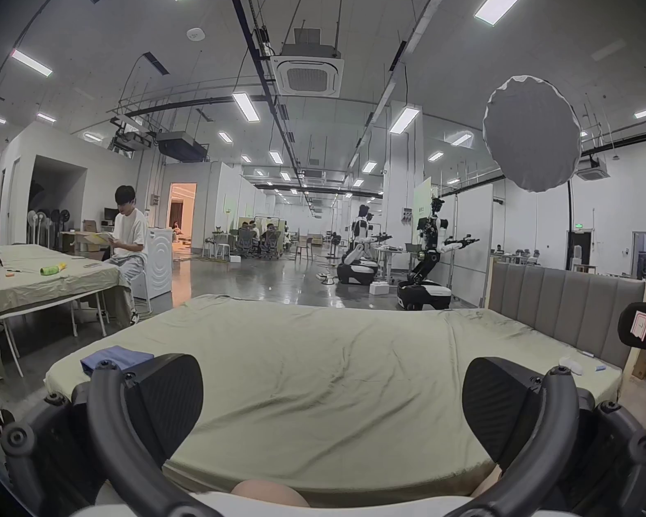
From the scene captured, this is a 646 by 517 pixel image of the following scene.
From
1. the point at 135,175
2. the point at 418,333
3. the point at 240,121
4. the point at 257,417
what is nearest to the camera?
the point at 257,417

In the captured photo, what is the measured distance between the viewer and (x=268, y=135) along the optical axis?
307.65 inches

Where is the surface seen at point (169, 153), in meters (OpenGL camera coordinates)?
(-4.902, 3.206, -5.880)

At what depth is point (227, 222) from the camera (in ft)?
24.950

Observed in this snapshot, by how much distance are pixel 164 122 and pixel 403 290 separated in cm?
858.7

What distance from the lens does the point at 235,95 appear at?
3506mm

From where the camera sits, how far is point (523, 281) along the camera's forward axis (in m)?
1.050

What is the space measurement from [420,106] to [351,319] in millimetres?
7506

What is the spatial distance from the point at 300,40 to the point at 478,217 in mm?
5021

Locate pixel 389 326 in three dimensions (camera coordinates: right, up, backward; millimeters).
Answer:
(333, -347, -1126)

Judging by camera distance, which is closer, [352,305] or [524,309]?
[524,309]

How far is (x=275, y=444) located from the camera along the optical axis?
0.369m

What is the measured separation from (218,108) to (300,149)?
363.2 cm

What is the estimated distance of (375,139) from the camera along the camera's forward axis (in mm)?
7181

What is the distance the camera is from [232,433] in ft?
1.236

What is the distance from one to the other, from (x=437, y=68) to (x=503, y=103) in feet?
15.965

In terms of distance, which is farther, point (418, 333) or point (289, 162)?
point (289, 162)

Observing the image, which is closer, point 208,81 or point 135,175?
point 208,81

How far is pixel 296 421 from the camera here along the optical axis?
0.445m

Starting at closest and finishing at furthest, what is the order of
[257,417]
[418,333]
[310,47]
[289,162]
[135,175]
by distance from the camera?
[257,417]
[418,333]
[310,47]
[135,175]
[289,162]

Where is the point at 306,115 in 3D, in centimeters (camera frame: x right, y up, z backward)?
(-62.1, 498.8, -715.4)

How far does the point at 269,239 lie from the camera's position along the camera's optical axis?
291.60 inches

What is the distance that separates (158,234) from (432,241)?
3.485 meters
